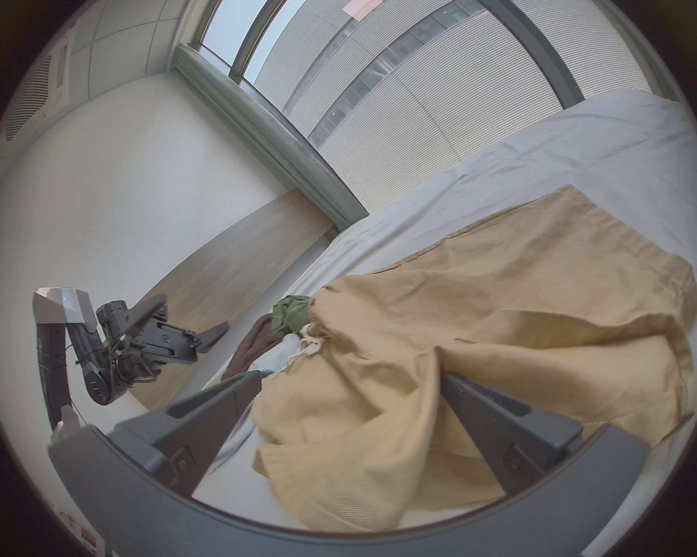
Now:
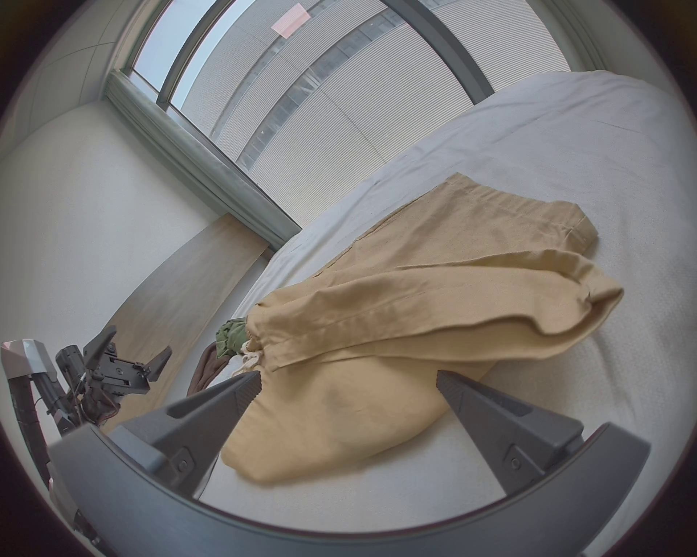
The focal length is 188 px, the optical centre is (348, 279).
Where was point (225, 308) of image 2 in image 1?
[282, 280]
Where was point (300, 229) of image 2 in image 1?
[367, 213]
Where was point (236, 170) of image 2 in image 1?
[308, 147]
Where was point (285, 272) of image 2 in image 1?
[352, 256]
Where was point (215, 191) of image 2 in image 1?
[285, 166]
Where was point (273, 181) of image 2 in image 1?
[345, 162]
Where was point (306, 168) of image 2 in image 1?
[381, 152]
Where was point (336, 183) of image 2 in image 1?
[411, 171]
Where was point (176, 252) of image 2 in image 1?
[242, 220]
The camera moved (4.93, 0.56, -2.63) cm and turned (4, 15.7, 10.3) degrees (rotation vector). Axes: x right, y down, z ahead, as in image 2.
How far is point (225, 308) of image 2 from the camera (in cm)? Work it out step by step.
Match in image 1: (282, 280)
Lens distortion: too large to triangulate
Estimated depth ≈ 92.3 cm
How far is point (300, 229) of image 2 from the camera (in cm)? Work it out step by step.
Match in image 1: (367, 213)
Lens distortion: small
Corrected for the turn = (367, 213) rotated by (-4, -15.7, -10.3) degrees = (304, 229)
Parallax in x = 304 − 300 = 4 px, too small to triangulate
Estimated depth ≈ 123.6 cm
